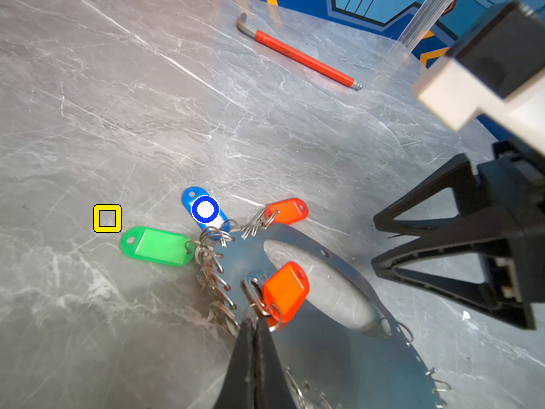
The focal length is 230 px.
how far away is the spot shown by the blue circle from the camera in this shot approx. 7.2 inches
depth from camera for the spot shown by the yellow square approx. 5.9 inches
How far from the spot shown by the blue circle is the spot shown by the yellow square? approx. 2.7 inches
